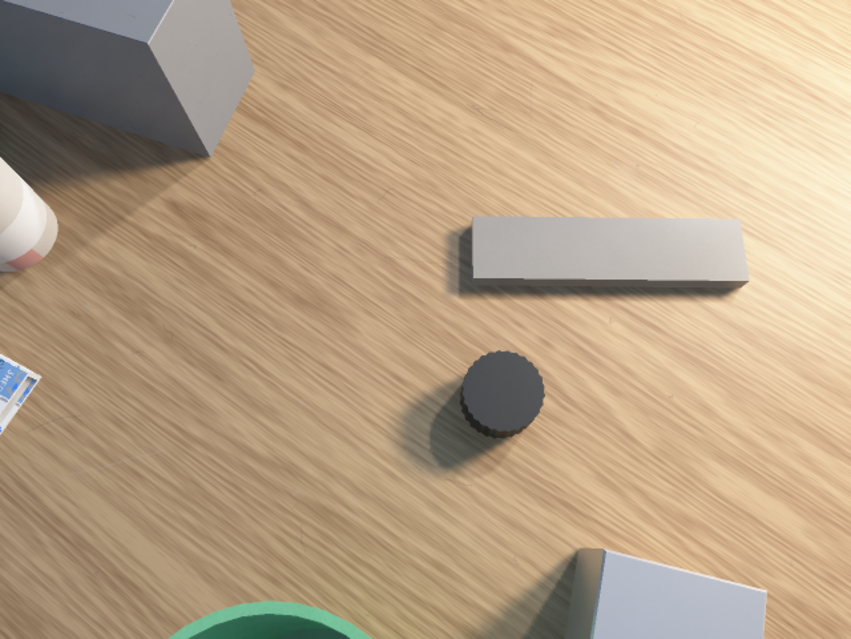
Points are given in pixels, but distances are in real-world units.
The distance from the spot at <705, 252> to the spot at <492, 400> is 117 mm.
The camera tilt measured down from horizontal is 71°.
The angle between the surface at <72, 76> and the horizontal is 90°.
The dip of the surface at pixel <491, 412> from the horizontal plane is 0°.
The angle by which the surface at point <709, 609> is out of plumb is 90°.
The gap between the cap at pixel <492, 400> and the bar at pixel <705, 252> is 35 mm.
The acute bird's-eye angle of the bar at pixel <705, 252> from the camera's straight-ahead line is 90°.
